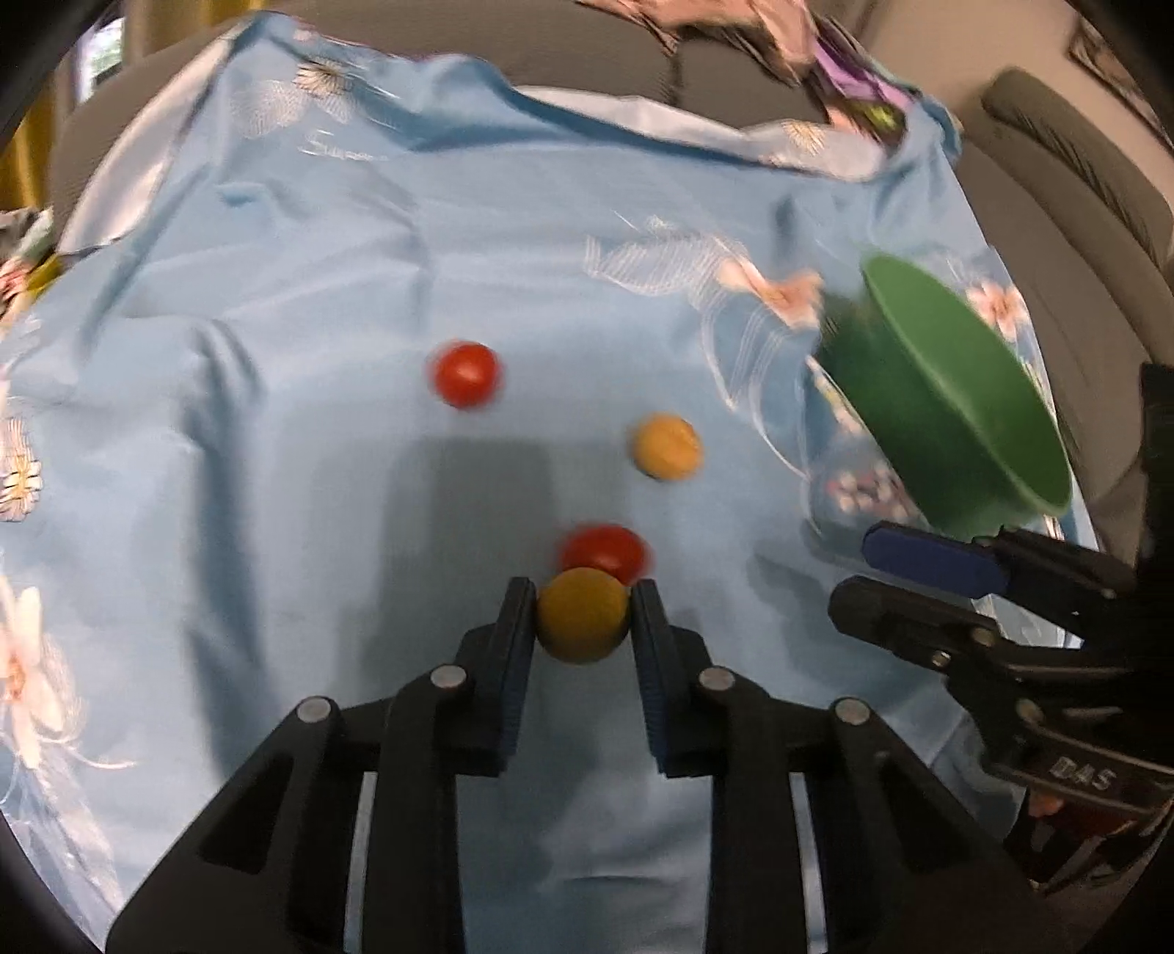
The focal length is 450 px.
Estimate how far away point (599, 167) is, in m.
0.353
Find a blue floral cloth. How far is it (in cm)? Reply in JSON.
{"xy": [257, 478], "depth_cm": 14.0}
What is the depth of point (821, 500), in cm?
18.7
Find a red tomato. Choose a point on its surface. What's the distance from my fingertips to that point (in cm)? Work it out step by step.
Where the fingertips would meet: pixel (588, 596), depth ≈ 13.1 cm
Red tomato: pixel (604, 551), depth ≈ 14.2 cm
Forward = object depth - fingertip depth = 14.2 - 13.1 = 1.1 cm
Right of the fingertips ≈ 0.5 cm
Down from the fingertips ≈ -1.2 cm
Distance = √(forward² + right² + down²) = √(1.1² + 0.5² + (-1.2)²) = 1.7 cm
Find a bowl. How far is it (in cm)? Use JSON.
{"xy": [954, 410], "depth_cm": 14.6}
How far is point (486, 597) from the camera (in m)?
0.143
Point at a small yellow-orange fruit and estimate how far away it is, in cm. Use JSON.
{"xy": [582, 615], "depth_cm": 10.4}
